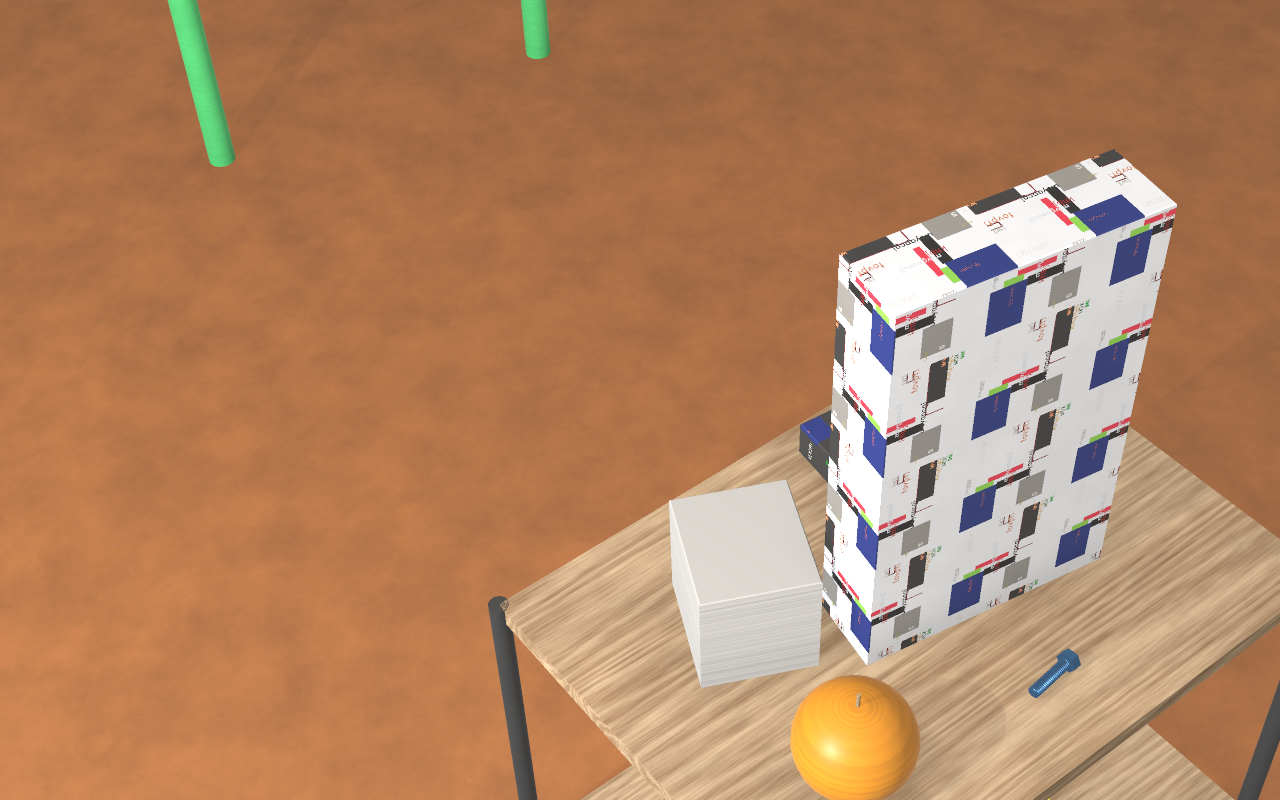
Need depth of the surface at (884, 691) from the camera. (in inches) Roughly 41.9 inches from the viewpoint.
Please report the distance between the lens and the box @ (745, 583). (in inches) Maybe 43.3 inches.
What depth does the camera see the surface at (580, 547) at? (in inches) Roughly 63.4 inches from the viewpoint.
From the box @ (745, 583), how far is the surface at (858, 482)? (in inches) Close to 3.7 inches.
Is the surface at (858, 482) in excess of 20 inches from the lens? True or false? true
